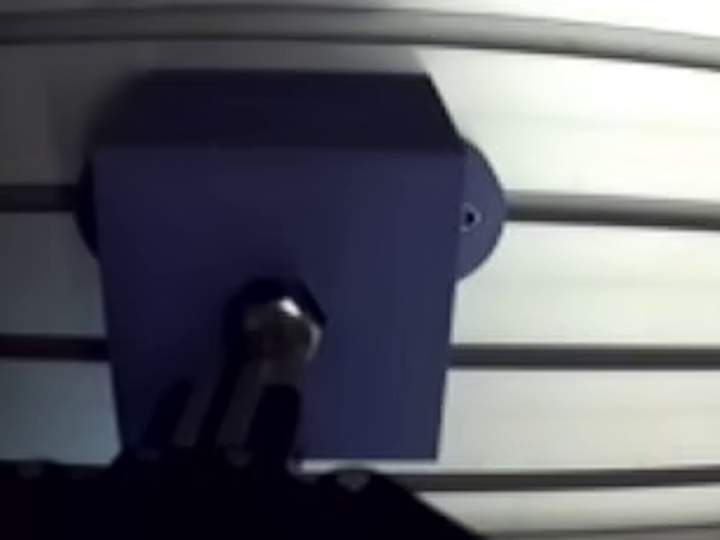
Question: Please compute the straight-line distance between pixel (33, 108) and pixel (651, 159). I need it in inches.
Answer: 6.9 inches.

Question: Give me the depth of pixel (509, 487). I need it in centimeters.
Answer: 30.2 centimeters.

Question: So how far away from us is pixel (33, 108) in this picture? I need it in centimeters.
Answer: 23.6 centimeters.

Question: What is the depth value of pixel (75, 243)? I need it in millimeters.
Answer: 255 millimeters.

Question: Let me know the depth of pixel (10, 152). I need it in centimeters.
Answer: 24.1 centimeters.

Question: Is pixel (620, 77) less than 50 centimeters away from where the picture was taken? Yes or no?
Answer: Yes.

